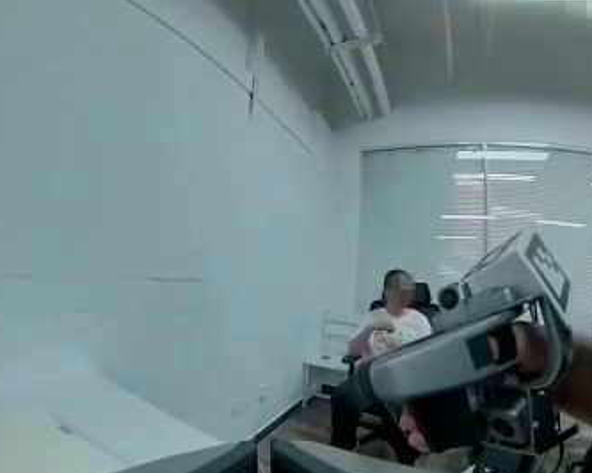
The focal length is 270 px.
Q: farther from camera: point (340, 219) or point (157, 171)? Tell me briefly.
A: Point (340, 219).
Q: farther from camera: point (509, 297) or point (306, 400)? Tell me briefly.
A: Point (306, 400).
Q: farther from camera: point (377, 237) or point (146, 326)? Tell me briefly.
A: Point (377, 237).
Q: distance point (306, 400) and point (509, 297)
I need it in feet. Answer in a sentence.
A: It comes to 7.4 ft.
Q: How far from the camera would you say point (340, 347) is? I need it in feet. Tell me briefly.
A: Depth: 7.4 ft.
